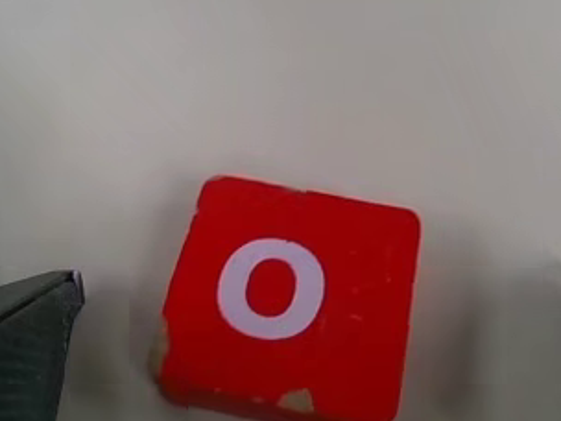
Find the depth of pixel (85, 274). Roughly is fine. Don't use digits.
one hundred ten millimetres

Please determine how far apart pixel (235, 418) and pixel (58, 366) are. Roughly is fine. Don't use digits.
twenty-six millimetres

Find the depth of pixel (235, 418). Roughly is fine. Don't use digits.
ninety-nine millimetres

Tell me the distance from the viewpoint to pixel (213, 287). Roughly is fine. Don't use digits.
ninety-five millimetres

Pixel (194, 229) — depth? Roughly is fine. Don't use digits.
ninety-nine millimetres

